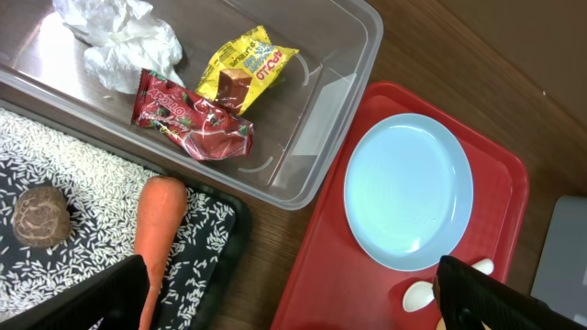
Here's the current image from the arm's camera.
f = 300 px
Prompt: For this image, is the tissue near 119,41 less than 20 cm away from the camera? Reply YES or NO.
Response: NO

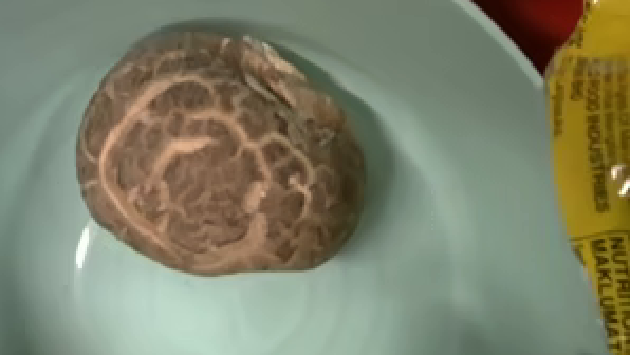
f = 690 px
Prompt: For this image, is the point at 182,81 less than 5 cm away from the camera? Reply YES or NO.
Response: NO

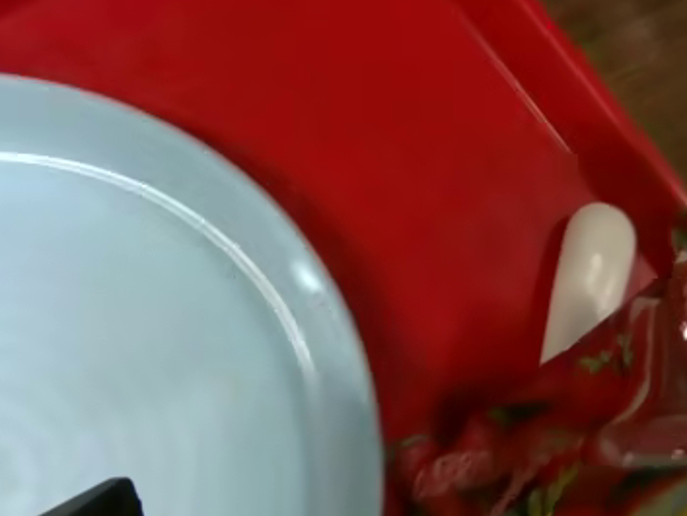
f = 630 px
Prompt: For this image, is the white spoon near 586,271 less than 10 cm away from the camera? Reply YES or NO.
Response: NO

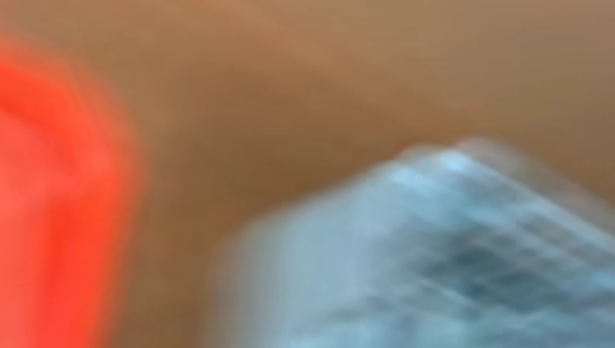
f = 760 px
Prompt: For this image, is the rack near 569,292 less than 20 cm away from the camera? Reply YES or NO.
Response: NO

